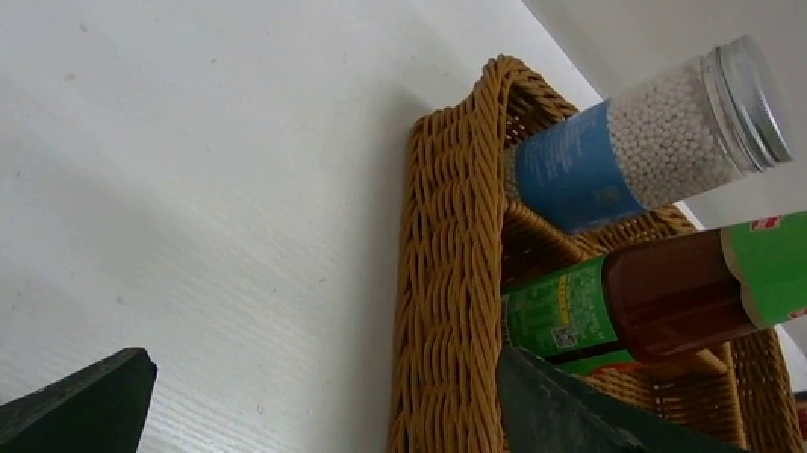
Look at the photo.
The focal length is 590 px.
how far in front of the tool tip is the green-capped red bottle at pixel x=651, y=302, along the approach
Close to 6.5 centimetres.

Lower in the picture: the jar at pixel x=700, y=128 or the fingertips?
The fingertips are lower in the picture.

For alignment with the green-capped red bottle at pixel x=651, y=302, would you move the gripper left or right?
Confirmed: right.

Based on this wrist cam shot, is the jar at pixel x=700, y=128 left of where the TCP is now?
No

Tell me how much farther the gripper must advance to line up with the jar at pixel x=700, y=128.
It's 12.8 centimetres.

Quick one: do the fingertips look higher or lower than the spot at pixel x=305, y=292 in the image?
In the image, the fingertips appear lower than the spot at pixel x=305, y=292.

